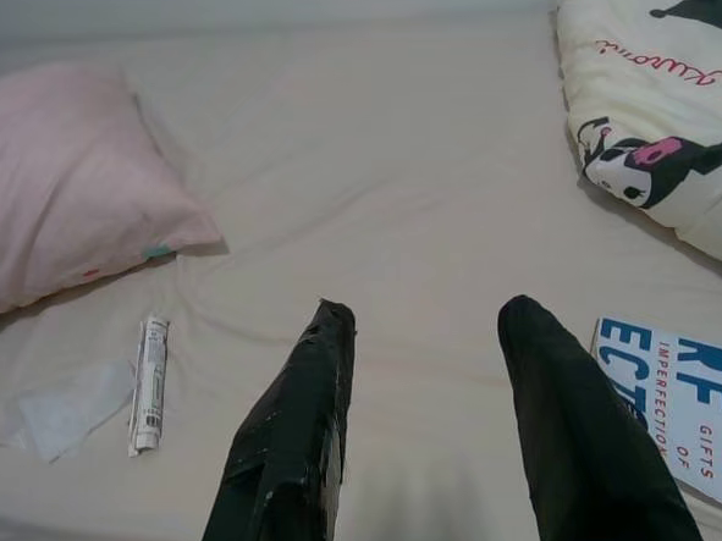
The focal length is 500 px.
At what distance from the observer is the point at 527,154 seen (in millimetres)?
626

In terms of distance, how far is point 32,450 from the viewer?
482 millimetres

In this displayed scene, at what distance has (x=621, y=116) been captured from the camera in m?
0.548

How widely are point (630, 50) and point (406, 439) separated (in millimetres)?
564

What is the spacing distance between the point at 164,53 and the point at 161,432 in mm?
763

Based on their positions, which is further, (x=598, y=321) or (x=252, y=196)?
(x=252, y=196)

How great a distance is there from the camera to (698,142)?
1.603 ft

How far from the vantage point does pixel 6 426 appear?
49.9 cm

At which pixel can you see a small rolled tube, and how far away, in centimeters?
[150, 382], 49.5 centimeters

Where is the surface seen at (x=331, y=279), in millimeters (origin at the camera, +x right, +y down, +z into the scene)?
(-31, 9, 549)

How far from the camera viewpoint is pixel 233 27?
97.0cm

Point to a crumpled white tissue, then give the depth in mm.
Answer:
(65,407), 503 mm

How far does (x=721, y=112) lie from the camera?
53.2cm

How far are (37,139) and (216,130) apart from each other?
0.939ft

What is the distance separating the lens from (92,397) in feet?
1.657

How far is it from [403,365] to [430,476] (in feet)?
0.340

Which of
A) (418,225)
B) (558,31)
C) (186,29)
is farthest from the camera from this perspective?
(186,29)

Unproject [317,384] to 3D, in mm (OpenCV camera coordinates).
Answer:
(-6, 17, 74)

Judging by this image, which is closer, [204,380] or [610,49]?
[204,380]
